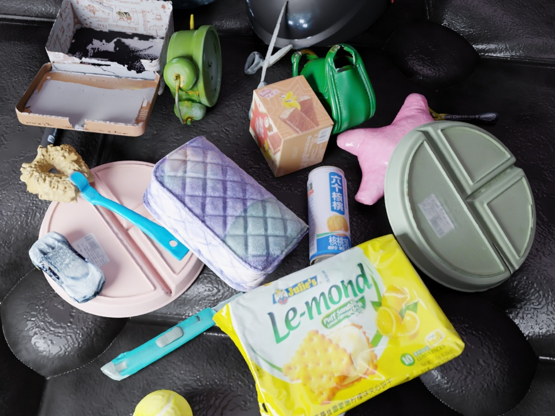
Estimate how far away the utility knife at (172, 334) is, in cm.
64.1
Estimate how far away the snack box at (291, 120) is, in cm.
74.6
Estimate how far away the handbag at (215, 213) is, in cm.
66.8
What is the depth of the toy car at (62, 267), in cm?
64.3
